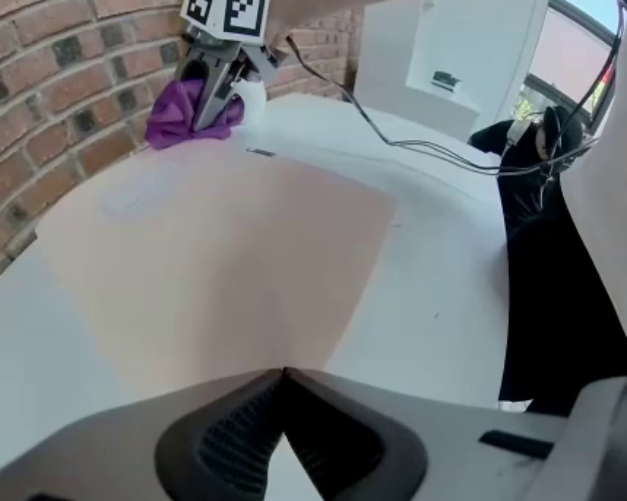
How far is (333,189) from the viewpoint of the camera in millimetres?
213

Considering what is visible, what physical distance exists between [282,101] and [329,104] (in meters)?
0.139

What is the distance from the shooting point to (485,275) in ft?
0.813

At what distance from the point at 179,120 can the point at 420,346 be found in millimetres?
363

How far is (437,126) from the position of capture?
996mm

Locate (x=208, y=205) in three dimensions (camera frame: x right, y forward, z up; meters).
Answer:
(-0.091, 0.178, 0.041)

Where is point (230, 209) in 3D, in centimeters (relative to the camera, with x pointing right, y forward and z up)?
(-7.0, 18.0, 3.6)

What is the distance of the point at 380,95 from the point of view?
3.364 ft

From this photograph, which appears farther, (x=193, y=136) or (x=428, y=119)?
(x=428, y=119)

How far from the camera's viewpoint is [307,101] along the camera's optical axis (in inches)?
24.12

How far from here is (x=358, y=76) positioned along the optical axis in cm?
100.0

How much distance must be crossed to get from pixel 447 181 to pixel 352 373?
1.241 ft

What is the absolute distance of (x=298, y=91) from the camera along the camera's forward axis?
29.55 inches

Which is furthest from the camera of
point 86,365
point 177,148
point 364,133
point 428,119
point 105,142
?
point 428,119

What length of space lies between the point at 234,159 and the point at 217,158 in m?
0.021

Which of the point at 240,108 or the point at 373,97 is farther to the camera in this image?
the point at 373,97

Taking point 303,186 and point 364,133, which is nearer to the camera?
point 303,186

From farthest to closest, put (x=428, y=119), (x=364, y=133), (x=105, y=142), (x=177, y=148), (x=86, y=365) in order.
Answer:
(x=428, y=119), (x=364, y=133), (x=105, y=142), (x=177, y=148), (x=86, y=365)

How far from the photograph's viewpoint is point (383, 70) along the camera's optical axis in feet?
3.045

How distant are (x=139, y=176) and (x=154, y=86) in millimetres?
283

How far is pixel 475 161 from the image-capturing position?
47.4 centimetres

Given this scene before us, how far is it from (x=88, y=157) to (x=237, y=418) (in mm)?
468

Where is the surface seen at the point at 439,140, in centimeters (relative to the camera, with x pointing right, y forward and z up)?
(32.4, 51.2, 27.9)
